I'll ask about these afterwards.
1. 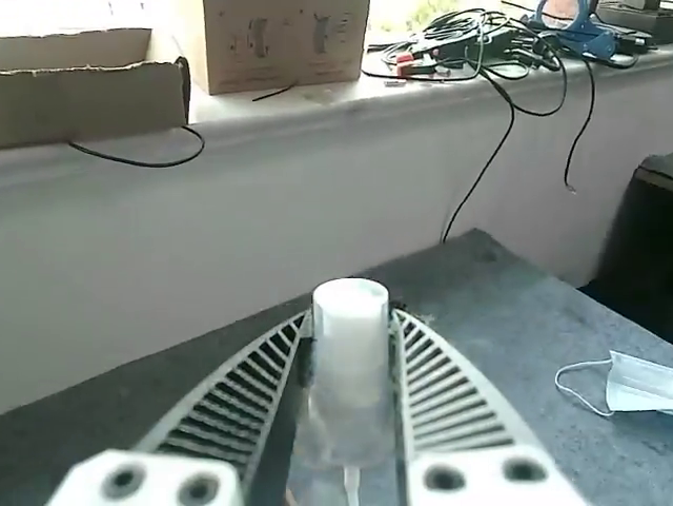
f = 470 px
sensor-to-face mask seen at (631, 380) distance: 52cm.
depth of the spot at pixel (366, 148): 58cm.
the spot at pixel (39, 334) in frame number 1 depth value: 45cm.
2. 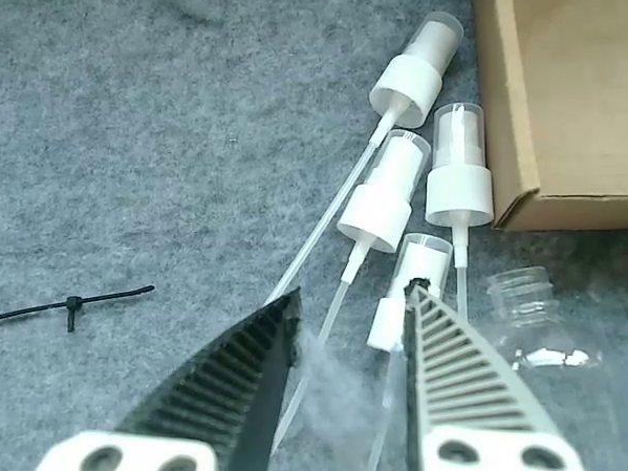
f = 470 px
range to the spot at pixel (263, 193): 19cm.
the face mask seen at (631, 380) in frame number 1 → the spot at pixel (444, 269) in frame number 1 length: 27cm.
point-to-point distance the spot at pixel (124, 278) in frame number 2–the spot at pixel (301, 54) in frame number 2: 12cm.
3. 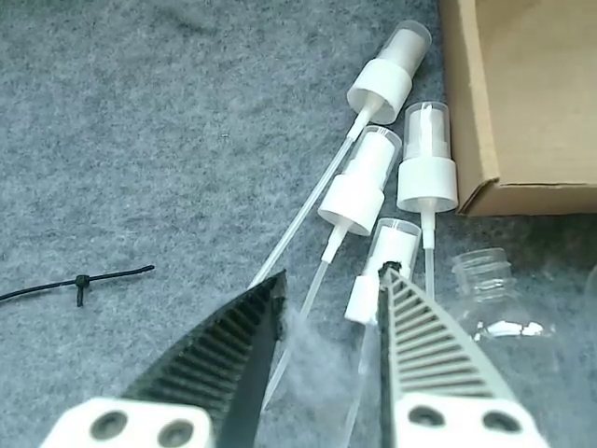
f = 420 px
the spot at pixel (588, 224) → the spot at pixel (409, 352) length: 11cm.
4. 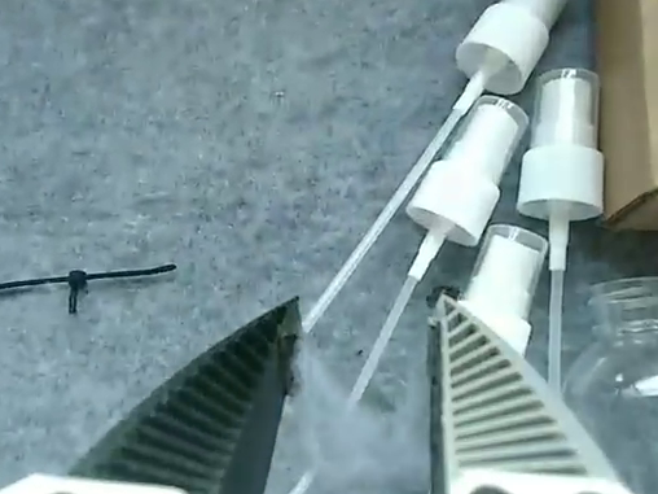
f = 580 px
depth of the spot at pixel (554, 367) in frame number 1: 55cm.
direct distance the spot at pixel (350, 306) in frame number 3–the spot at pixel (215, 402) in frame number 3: 8cm.
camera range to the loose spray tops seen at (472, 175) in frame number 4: 17cm.
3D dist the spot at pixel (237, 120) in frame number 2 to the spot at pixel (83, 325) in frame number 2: 10cm.
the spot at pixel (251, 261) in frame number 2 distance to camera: 19cm.
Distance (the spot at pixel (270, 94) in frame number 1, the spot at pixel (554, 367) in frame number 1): 44cm.
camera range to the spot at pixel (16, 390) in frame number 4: 19cm.
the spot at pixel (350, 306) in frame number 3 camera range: 16cm.
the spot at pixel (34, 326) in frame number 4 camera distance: 20cm.
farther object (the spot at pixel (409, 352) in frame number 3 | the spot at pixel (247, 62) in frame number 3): The spot at pixel (247, 62) in frame number 3.
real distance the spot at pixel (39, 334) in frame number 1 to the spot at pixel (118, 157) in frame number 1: 20cm.
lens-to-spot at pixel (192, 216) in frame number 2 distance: 19cm.
